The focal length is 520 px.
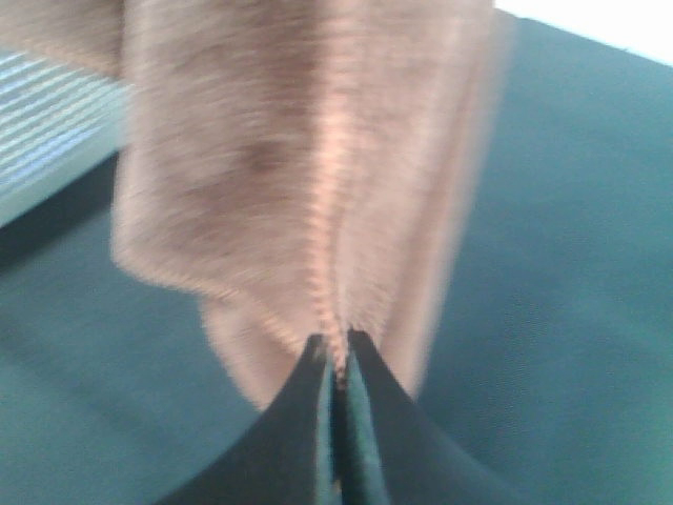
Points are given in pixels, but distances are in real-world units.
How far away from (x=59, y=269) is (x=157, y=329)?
0.322ft

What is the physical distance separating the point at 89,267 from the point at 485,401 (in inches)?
12.58

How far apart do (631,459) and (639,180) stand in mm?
349

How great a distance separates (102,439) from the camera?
1.090 feet

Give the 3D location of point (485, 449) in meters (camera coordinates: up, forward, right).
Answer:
(-0.145, 0.358, 0.100)

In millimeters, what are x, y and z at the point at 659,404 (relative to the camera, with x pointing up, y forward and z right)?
(-128, 400, 243)

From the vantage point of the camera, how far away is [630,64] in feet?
2.644

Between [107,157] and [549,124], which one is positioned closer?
[107,157]

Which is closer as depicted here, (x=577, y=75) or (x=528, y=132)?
(x=528, y=132)

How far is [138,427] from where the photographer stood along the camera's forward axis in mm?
340

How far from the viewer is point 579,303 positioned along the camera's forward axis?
460 mm

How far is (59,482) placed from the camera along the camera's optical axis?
31.2 cm

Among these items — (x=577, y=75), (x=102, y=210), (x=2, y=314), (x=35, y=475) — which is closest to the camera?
(x=35, y=475)

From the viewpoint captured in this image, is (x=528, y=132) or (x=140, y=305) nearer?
(x=140, y=305)

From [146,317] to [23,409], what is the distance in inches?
3.74

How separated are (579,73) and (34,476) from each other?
78.7cm

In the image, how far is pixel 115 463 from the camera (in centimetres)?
32.3

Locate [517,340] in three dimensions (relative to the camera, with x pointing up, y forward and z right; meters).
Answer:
(-0.085, 0.424, 0.145)

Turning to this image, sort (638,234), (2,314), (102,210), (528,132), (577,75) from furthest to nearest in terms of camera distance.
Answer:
(577,75) > (528,132) > (638,234) > (102,210) > (2,314)

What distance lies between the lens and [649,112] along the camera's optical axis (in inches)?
28.13

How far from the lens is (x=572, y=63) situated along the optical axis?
2.554 feet

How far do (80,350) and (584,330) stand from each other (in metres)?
0.390

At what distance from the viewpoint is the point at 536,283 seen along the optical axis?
1.540 feet
